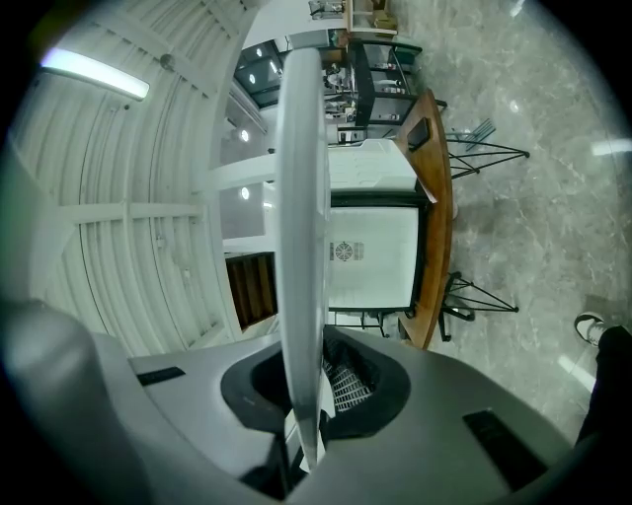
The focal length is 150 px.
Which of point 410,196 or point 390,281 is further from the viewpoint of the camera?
point 390,281

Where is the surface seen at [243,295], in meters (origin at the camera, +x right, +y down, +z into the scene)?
(-1.191, 0.704, 2.208)

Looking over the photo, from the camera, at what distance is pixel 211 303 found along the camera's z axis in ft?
5.63

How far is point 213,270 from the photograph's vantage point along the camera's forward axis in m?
1.62

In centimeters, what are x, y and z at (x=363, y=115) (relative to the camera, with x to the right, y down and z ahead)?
(47.3, -138.8, 116.9)

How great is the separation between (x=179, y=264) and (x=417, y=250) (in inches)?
84.42

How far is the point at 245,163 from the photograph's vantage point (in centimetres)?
139.4

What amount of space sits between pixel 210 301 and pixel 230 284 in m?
0.37

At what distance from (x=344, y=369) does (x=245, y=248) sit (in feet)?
8.09

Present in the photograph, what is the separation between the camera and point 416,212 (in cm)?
45.5

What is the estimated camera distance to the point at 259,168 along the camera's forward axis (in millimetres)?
1394

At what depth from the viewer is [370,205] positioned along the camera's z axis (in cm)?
47.0

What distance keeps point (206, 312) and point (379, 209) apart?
2.31 m

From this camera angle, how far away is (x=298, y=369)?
61mm

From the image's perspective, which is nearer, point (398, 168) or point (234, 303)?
point (398, 168)

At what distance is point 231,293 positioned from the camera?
2.00 metres

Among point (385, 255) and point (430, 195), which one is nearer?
point (430, 195)
